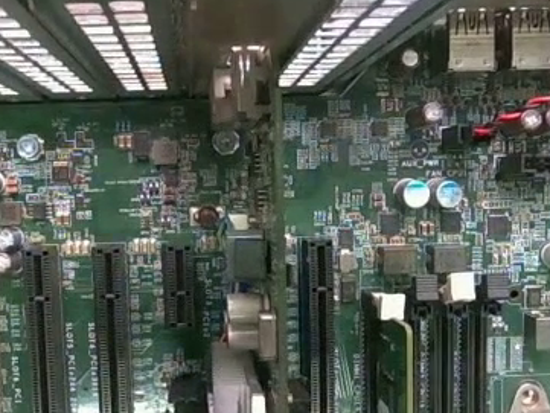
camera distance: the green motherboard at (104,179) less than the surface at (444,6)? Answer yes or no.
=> No.
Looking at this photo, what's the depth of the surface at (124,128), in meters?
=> About 0.175m from the camera.
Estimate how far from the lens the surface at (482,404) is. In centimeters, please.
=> Roughly 18.9cm.
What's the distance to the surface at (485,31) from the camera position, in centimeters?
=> That's 17.1cm.
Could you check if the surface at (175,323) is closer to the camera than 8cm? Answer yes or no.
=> No.
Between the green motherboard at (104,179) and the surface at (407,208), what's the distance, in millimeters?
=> Looks like 91mm.
